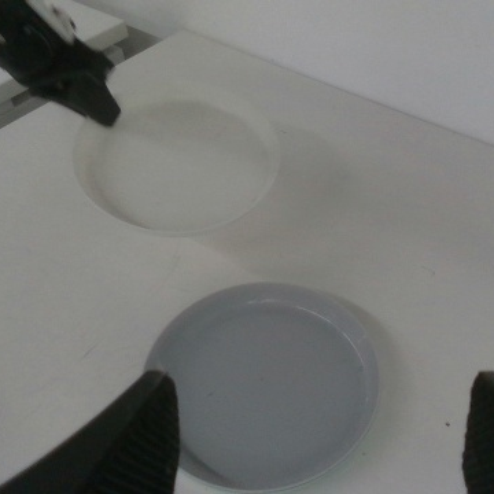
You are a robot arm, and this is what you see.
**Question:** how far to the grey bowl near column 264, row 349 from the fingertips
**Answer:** The fingertips are 40.2 cm from the grey bowl.

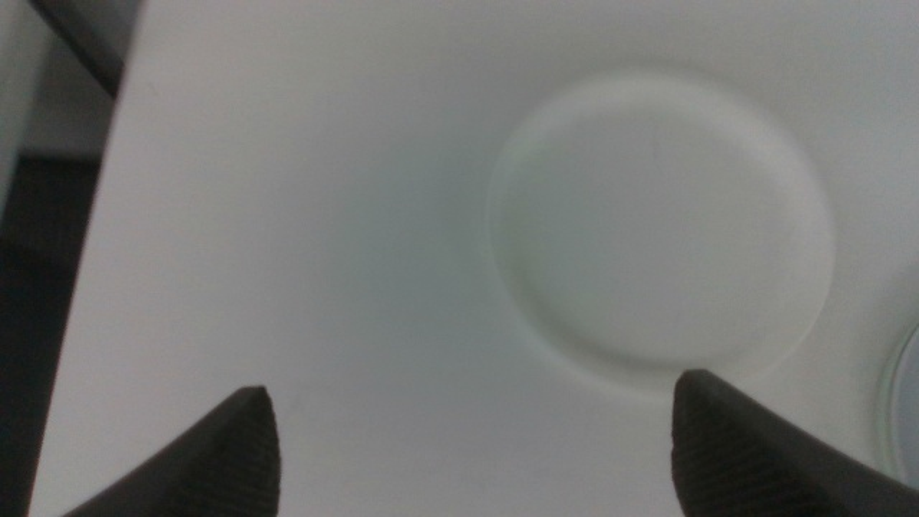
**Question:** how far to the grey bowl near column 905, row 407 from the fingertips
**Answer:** The fingertips are 32.1 cm from the grey bowl near column 905, row 407.

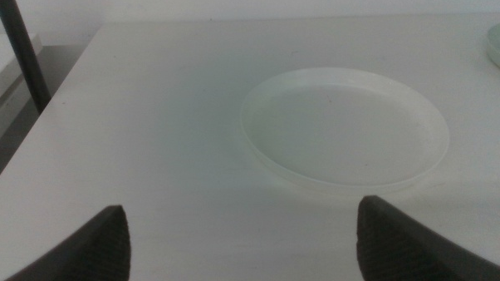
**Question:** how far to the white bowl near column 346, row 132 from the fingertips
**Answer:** The fingertips are 26.9 cm from the white bowl.

